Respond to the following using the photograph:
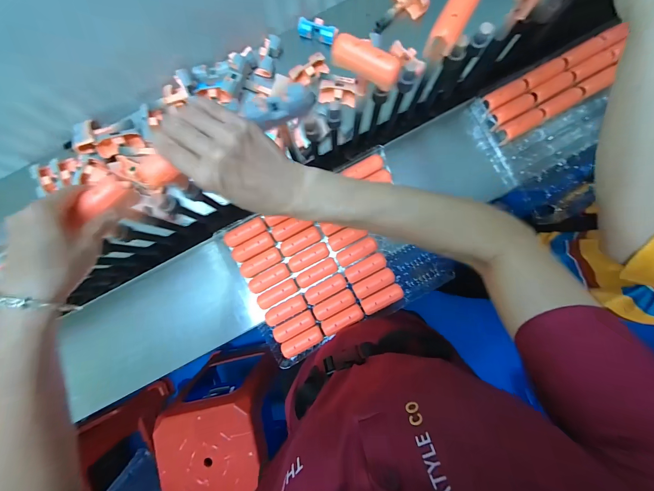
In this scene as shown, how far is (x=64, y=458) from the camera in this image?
0.26 metres

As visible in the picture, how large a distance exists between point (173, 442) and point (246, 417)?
0.672ft

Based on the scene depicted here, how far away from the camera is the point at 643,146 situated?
26.2cm

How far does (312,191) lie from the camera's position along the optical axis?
269 millimetres

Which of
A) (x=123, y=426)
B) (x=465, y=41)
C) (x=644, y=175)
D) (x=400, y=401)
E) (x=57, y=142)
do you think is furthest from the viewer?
(x=123, y=426)

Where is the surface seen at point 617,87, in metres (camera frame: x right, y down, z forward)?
(0.285, -0.155, 0.281)

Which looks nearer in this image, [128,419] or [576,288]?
[576,288]

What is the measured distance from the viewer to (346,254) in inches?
20.62

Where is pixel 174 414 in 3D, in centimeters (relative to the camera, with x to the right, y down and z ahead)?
(-41.0, 45.3, 77.2)

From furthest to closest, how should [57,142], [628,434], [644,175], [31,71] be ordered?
[57,142], [31,71], [644,175], [628,434]

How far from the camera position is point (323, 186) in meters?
0.27

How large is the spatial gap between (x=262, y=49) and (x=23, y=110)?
0.42 meters

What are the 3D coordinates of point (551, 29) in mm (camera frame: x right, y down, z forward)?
(380, -365, 487)

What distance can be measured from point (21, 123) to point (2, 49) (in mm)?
125

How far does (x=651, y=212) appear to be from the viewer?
10.16 inches

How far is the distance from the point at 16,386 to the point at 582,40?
0.89m

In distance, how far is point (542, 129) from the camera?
543 millimetres

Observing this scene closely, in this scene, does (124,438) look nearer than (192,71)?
No

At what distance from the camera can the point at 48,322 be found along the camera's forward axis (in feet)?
0.82

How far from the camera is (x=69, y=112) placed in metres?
0.51

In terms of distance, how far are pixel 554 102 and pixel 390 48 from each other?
322 millimetres

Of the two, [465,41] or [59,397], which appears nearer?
[59,397]

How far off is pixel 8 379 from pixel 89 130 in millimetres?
483
